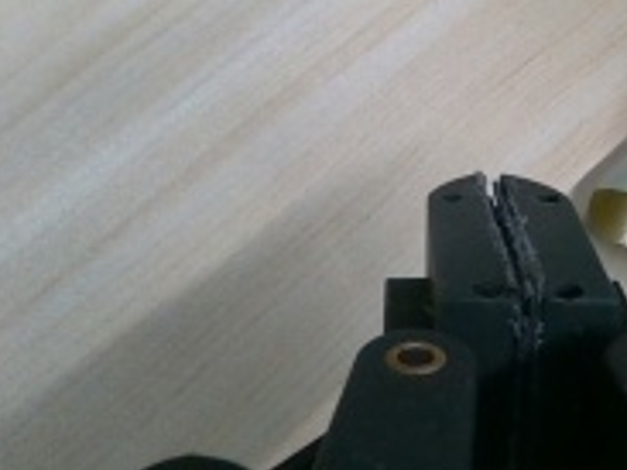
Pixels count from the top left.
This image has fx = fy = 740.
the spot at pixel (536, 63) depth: 16 cm
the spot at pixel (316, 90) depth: 15 cm
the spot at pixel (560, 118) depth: 16 cm
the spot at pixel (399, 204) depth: 15 cm
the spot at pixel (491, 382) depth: 7 cm
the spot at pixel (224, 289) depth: 14 cm
